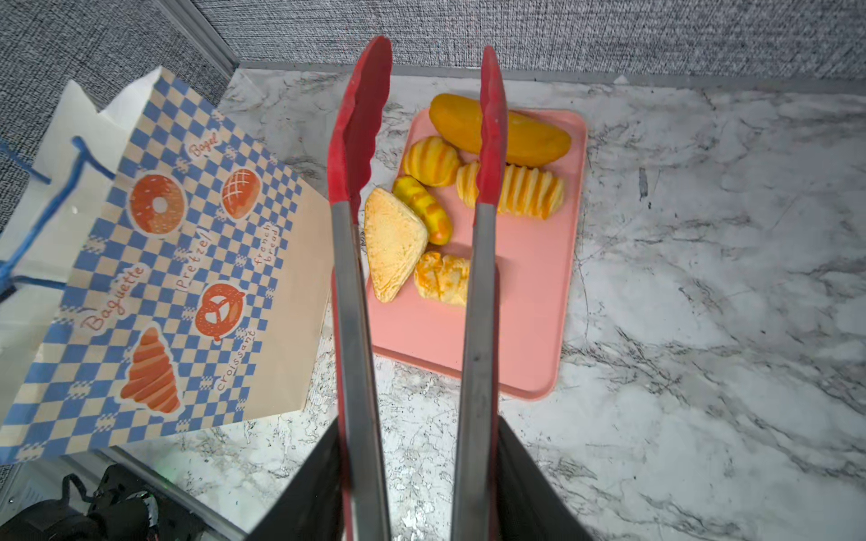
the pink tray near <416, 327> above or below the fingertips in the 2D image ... above
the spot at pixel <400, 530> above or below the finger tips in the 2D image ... below
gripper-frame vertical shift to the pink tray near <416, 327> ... down by 7.0 inches
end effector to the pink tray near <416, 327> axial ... 10.7 inches
